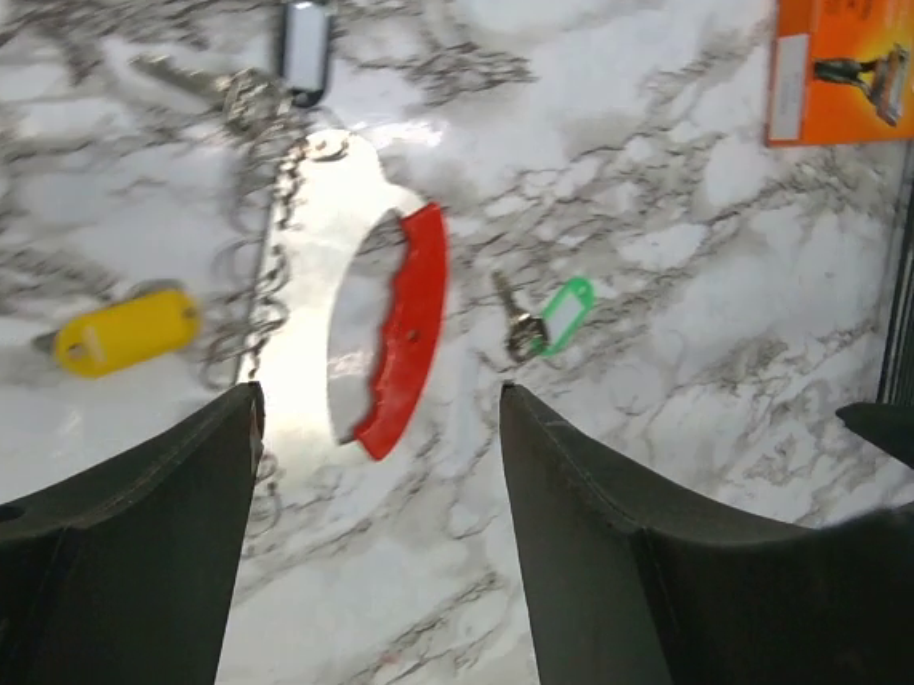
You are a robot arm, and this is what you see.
one word, left or right: which side of the red-handled metal plate at column 410, row 319 is the yellow-tagged key at column 127, row 332 on in the picture?
left
Can you tell me whether moving the gripper 60 mm forward would leave its fingertips short of the red-handled metal plate at column 410, row 319? (Y/N)
Y
Is advancing the gripper 30 mm enough to take its fingertips past the yellow-tagged key at column 127, row 332? (Y/N)
N
